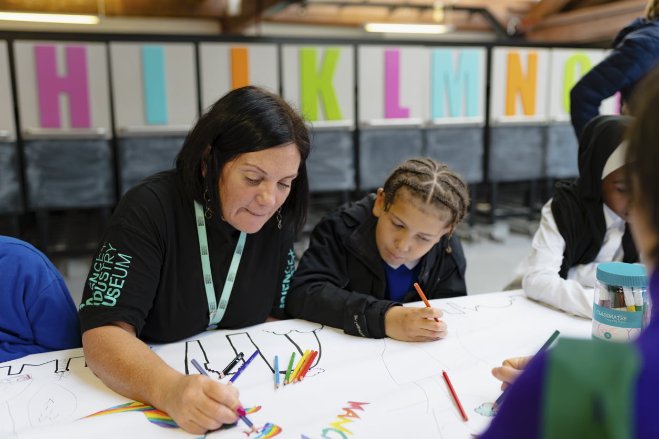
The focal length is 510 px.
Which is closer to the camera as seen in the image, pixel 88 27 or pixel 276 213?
pixel 276 213

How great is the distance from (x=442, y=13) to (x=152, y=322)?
692 cm

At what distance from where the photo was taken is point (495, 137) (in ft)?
15.2

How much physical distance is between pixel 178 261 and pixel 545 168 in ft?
14.5

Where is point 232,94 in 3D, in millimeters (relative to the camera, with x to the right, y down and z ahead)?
(-208, -268, 1091)

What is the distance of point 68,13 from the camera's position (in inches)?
226

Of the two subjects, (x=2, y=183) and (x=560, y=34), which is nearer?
(x=2, y=183)

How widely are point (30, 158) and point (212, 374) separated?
3.34 meters

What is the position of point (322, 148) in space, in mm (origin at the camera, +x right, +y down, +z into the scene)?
(-58, -578, 4160)

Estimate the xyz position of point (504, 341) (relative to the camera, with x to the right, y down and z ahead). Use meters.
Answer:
(0.38, 0.27, 1.11)

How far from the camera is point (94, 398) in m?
0.87

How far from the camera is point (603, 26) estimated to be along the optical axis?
5.94m

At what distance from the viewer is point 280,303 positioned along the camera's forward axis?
51.8 inches

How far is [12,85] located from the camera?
3.55 metres

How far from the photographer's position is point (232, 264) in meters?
1.18

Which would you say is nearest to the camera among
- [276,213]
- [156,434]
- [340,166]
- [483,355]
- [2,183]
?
[156,434]

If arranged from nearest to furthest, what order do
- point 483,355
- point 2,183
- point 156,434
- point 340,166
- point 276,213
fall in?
1. point 156,434
2. point 483,355
3. point 276,213
4. point 2,183
5. point 340,166

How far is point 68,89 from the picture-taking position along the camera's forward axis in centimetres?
365

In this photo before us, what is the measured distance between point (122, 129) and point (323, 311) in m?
3.12

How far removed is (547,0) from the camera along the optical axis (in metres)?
6.64

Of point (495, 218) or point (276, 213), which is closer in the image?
point (276, 213)

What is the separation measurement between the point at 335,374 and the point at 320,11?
6.50 meters

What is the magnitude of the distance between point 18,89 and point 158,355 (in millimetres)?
3377
